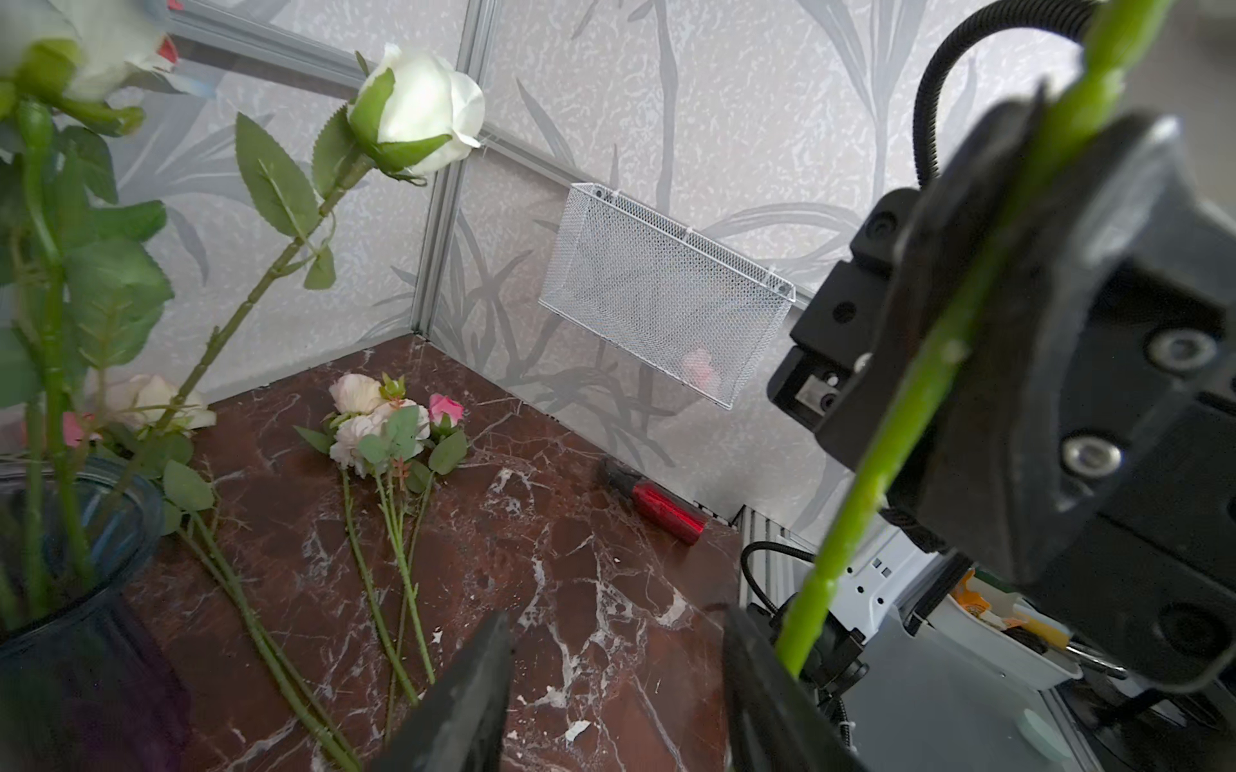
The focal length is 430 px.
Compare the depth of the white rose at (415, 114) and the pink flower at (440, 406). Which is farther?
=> I think the pink flower.
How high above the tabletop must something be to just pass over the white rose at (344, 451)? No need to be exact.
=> It reaches 7 cm.
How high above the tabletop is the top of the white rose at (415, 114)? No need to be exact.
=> Its top is 43 cm up.
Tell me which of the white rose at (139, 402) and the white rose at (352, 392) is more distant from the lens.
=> The white rose at (352, 392) is the farther one.
